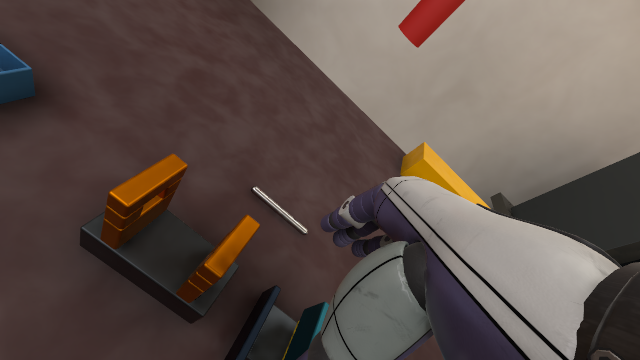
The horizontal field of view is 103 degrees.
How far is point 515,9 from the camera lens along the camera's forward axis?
1.369m

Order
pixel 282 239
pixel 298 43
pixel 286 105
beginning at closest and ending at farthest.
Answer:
pixel 282 239 → pixel 286 105 → pixel 298 43

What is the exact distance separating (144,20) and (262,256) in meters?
0.386

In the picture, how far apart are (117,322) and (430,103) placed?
191.6 cm

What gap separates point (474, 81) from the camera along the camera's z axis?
160.6cm

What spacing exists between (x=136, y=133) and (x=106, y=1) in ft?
0.752

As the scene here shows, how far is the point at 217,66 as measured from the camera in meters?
0.426

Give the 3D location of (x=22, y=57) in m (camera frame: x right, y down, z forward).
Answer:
(-0.291, -0.120, 0.252)

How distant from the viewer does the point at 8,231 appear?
18.5 centimetres

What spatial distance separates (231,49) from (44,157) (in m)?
0.347

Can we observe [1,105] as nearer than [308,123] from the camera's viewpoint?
Yes

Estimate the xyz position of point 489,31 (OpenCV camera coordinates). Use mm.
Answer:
(956, -838, 1453)

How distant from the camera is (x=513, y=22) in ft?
4.591

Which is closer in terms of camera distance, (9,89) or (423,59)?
(9,89)

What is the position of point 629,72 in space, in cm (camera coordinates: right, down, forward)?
(163.0, -56.6, 135.7)

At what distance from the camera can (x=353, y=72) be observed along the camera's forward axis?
1815mm

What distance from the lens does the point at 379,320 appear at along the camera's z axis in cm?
7.5

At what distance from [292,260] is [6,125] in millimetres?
288

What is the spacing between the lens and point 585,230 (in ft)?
4.072

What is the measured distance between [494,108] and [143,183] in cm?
198.6

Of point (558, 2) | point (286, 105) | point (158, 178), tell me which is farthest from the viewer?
point (558, 2)

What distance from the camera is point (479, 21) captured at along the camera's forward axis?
144.3 centimetres
